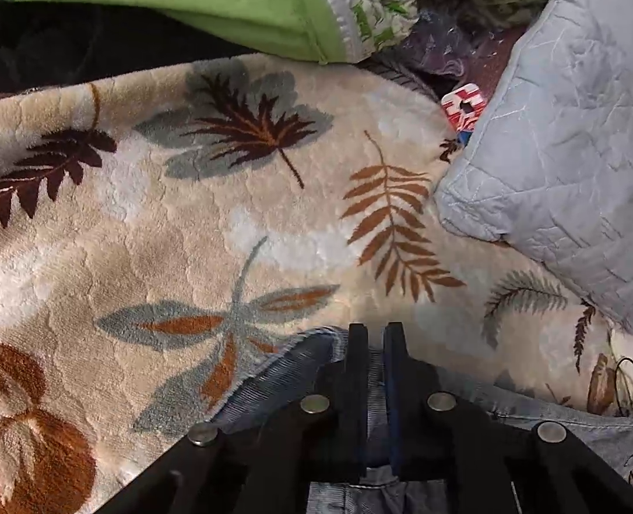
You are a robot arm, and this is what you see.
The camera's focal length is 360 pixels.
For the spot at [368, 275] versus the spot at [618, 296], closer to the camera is the spot at [368, 275].
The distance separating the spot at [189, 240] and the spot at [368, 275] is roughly 14.3 cm.
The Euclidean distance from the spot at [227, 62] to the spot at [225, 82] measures 1.7 cm.
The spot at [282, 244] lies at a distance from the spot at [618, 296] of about 52.0 cm.
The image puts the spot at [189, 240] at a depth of 23.1 cm.
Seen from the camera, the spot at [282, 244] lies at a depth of 26.4 cm.
